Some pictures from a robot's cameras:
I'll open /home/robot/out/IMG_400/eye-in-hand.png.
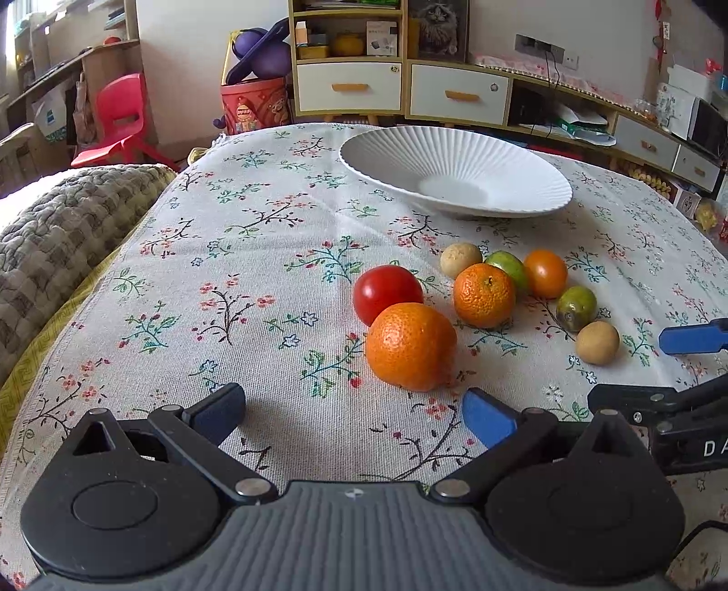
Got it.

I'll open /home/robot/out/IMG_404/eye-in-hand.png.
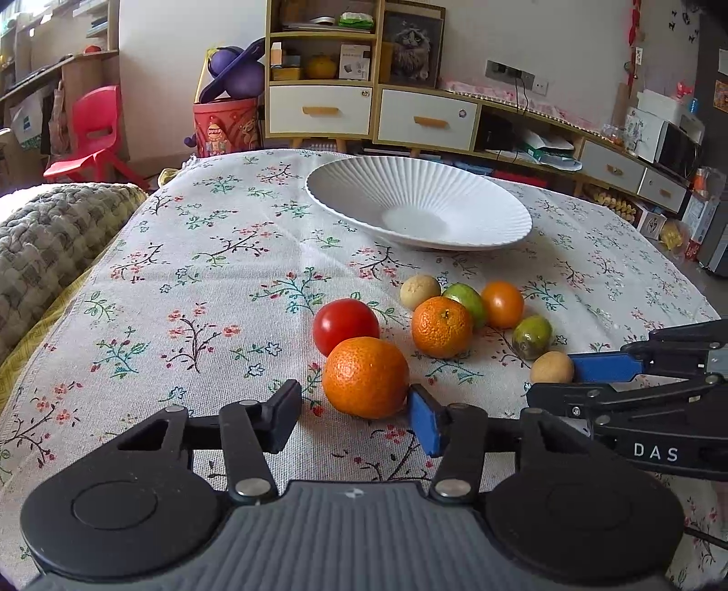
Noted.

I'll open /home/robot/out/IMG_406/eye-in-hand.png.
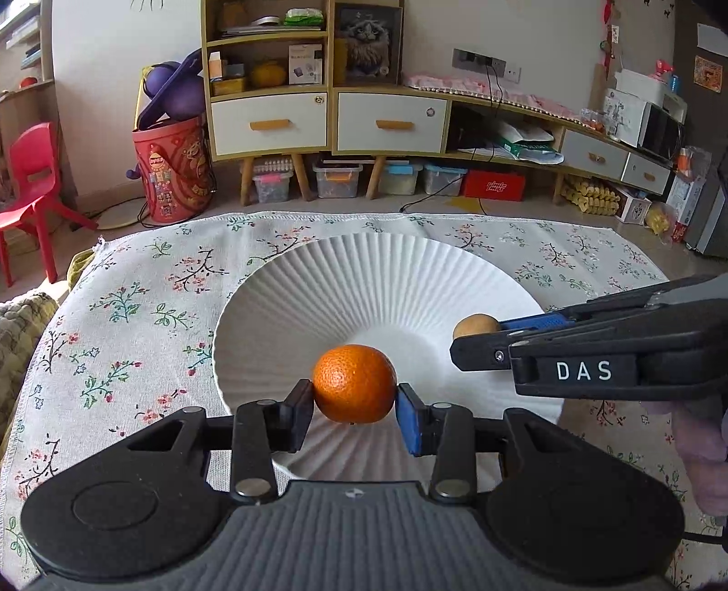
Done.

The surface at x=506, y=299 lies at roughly two hundred twenty-six millimetres from the camera.
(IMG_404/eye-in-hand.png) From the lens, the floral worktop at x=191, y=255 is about two hundred fifty-four millimetres away.
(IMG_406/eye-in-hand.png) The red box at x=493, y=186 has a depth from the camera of one thousand two hundred nine millimetres.
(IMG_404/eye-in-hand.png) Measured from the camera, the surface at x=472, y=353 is two hundred two millimetres away.
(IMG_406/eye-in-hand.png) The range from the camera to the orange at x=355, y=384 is one hundred thirty-six millimetres.
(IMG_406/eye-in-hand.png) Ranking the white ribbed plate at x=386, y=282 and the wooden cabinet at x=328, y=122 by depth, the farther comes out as the wooden cabinet.
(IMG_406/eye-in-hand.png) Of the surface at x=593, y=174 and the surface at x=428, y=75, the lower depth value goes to the surface at x=428, y=75.
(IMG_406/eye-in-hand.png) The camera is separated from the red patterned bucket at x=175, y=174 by nine hundred forty-two millimetres.
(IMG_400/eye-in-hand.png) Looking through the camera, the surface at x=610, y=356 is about one hundred forty-nine millimetres away.
